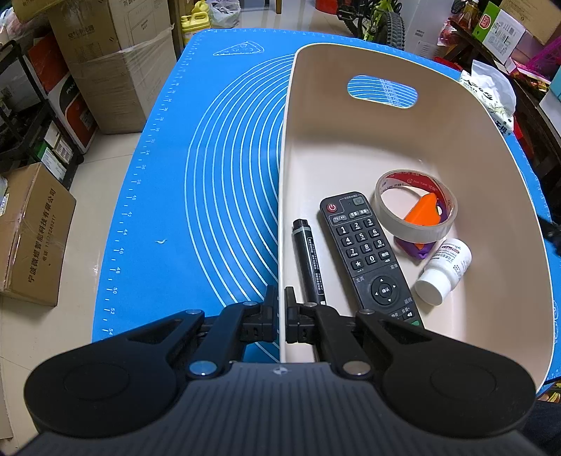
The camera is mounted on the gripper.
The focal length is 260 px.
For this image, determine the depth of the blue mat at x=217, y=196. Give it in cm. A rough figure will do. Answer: Measured from the camera, the blue mat at x=217, y=196 is 25 cm away.
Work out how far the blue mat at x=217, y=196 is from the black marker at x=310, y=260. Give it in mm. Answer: Taking depth into account, the blue mat at x=217, y=196 and the black marker at x=310, y=260 are 109 mm apart.
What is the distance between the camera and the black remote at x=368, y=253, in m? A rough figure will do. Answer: From the viewpoint of this photo, the black remote at x=368, y=253 is 0.21 m away.
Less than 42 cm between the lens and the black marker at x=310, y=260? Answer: yes
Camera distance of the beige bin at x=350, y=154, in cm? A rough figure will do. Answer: The beige bin at x=350, y=154 has a depth from the camera of 28 cm.
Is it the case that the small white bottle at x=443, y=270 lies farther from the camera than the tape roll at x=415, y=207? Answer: no
